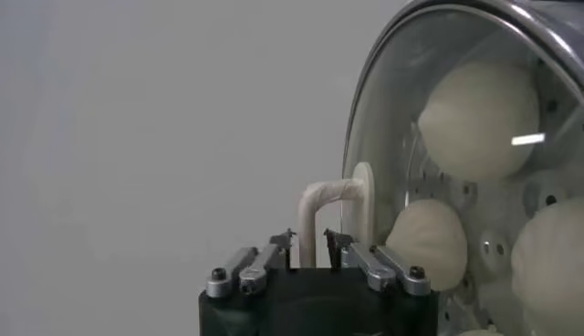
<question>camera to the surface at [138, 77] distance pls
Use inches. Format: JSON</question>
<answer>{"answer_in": 20.0}</answer>
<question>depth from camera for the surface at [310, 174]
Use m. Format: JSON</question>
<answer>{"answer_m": 0.514}</answer>
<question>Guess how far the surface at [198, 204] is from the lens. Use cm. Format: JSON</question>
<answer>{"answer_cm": 49.2}</answer>
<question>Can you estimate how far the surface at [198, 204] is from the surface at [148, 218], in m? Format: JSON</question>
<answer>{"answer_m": 0.082}</answer>
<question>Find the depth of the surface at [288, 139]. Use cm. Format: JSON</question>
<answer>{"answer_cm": 51.7}</answer>
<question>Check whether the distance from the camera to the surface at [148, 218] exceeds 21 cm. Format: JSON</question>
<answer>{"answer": true}</answer>
